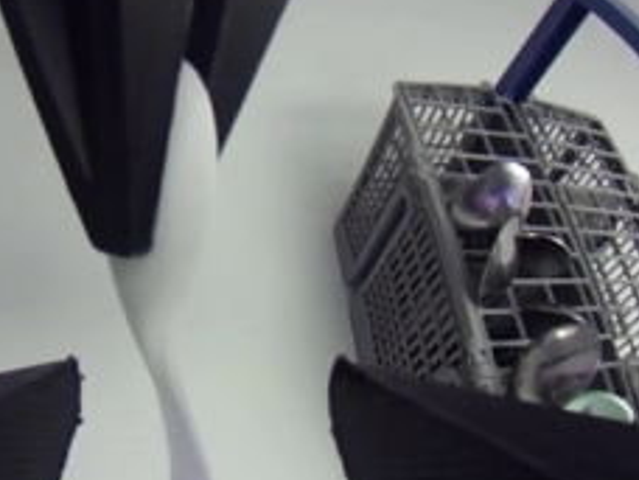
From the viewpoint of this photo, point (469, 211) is 0.265 m away.
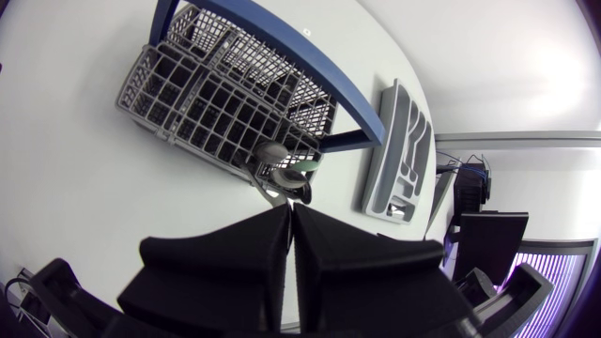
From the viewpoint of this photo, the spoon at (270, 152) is 0.215 m away.
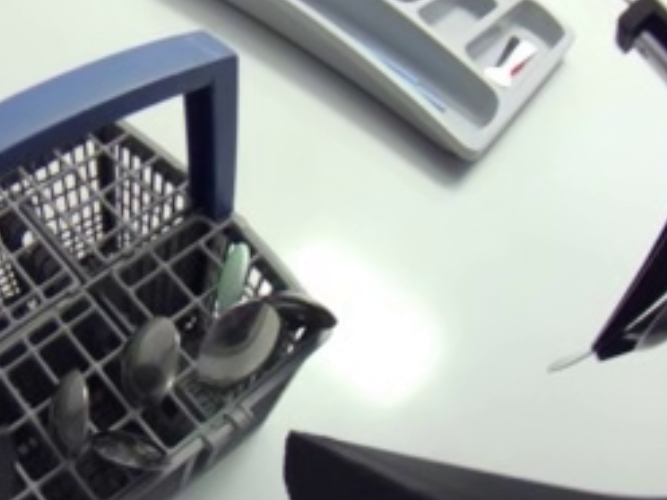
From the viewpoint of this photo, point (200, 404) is 0.204 m away.
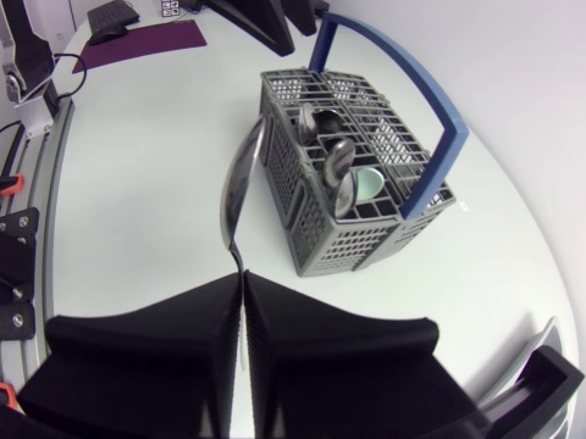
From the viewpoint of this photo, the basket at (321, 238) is 0.228 m away.
